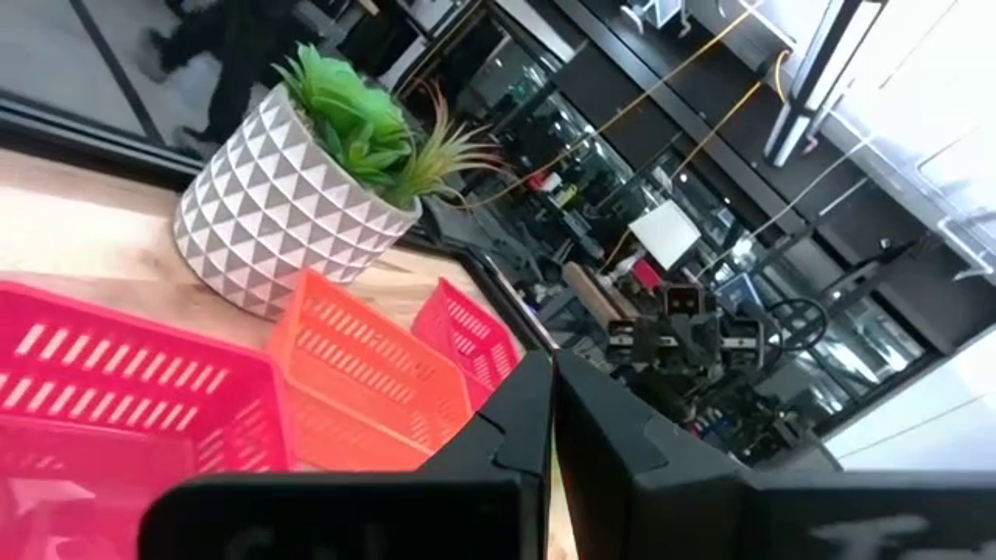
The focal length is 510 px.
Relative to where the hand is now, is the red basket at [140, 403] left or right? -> left
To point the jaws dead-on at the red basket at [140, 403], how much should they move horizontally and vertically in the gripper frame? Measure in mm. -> left: 174, down: 72
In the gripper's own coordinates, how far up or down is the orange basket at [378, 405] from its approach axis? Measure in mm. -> down: 168
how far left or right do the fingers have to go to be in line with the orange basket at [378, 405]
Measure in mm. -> left: 108
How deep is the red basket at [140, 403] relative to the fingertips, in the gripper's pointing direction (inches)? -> 4
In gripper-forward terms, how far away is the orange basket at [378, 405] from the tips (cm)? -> 24
